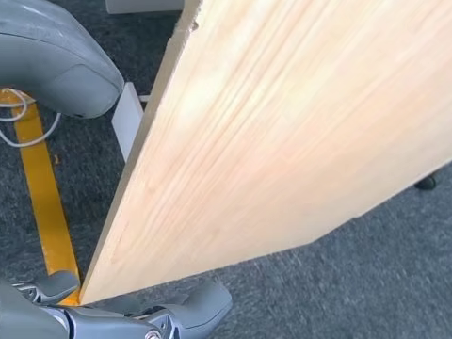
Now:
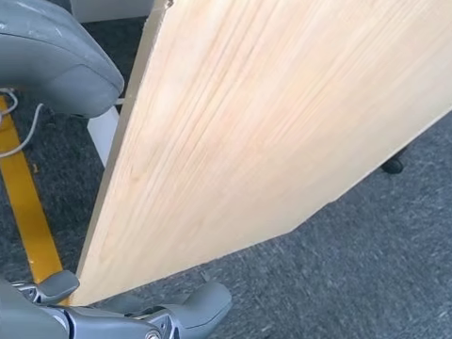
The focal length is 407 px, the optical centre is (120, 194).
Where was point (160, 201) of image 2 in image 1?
[177, 210]
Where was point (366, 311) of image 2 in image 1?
[383, 331]
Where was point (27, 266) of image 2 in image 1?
[42, 257]
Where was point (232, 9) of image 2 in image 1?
[263, 31]
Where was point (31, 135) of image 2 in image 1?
[55, 126]
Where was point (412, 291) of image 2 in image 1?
[434, 315]
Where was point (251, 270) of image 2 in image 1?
[266, 279]
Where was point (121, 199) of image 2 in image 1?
[136, 206]
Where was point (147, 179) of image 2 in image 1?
[164, 189]
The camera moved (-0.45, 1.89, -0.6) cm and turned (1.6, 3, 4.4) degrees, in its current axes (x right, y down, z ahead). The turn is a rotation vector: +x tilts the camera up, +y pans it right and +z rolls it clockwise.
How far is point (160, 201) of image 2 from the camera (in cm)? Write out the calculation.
Same point in image 1: (177, 210)
Lens distortion: small
Without the rotation = (177, 210) rotated by (-1.6, -3, -4.4) degrees = (157, 218)
Parallax in y = 218 − 201 = 17 px
Pixels from centre = 218 − 194 = 24 px
Depth = (focal length × move down − pixels from centre × move ahead) ÷ parallax = (407 × 1.89 − 24 × (-0.6)) ÷ 17 = (769.23 − (-14.4)) ÷ 17 = 783.63 ÷ 17 = 46.1 cm
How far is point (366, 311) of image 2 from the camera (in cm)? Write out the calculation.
Same point in image 1: (383, 331)
Lens distortion: small
Without the rotation = (383, 331) rotated by (-1.6, -3, -4.4) degrees = (366, 320)
Parallax in y = 320 − 311 = 9 px, too small to triangulate
Depth by eye ≈ 91.3 cm
